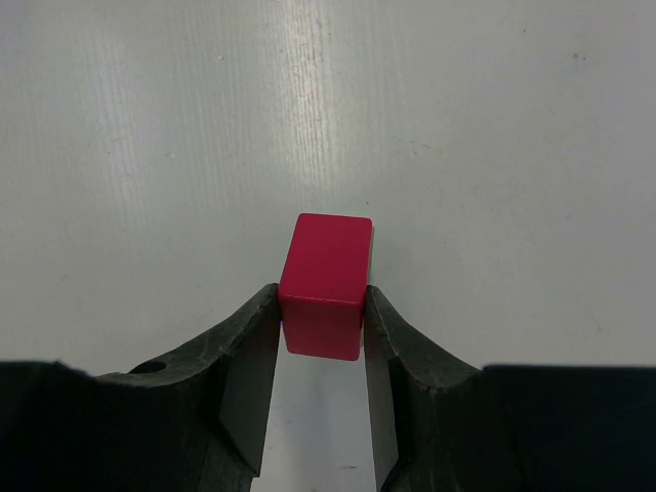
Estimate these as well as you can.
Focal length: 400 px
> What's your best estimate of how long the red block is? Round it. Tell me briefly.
Roughly 6cm at its longest.
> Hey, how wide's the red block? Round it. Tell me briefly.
Roughly 3cm.
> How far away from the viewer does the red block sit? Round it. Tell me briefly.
Estimated at 14cm.
